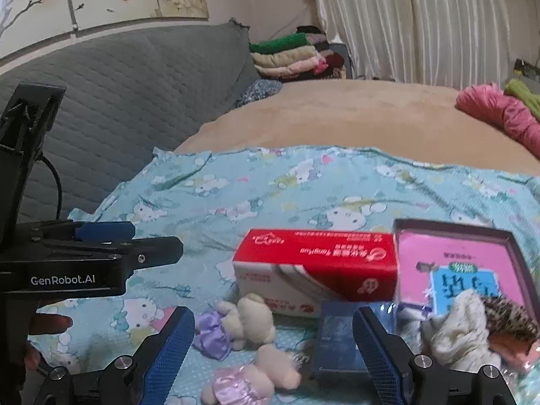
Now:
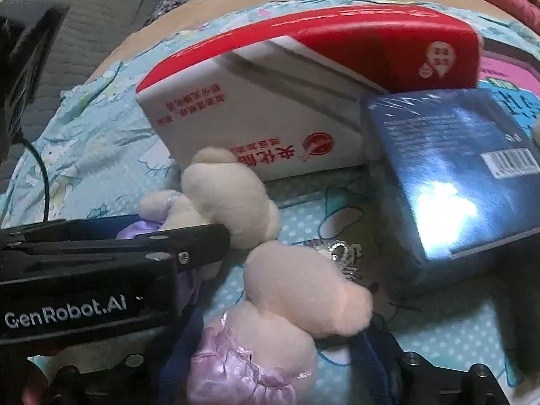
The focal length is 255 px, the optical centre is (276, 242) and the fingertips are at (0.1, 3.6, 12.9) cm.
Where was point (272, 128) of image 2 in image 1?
[287, 297]
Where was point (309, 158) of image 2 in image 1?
[302, 312]
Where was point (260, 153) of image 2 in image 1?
[280, 304]
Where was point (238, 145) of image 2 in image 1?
[271, 298]
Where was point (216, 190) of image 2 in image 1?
[250, 313]
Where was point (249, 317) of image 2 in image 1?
[253, 370]
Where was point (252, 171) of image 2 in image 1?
[271, 311]
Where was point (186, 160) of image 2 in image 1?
[244, 293]
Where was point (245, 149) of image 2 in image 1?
[273, 301]
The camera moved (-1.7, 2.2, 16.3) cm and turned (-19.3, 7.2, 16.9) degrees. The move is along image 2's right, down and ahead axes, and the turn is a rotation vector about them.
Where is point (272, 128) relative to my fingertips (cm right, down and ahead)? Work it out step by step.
Same point in image 1: (287, 297)
Lens distortion: too large to triangulate
Estimated depth ≈ 11.6 cm
Right of the camera ≈ -0.2 cm
Down from the camera ≈ -5.6 cm
From the fingertips = (right, down, depth) − fingertips = (-0.2, -5.6, 11.6) − (0.1, 3.6, 12.9) = (-0.3, -9.2, -1.3) cm
Between the fingers? no
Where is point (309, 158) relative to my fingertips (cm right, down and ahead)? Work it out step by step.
Same point in image 1: (302, 312)
Lens distortion: too large to triangulate
Estimated depth ≈ 13.3 cm
Right of the camera ≈ 1.8 cm
Down from the camera ≈ -4.6 cm
From the fingertips = (right, down, depth) − fingertips = (1.8, -4.6, 13.3) − (0.1, 3.6, 12.9) = (1.7, -8.2, 0.4) cm
Between the fingers? no
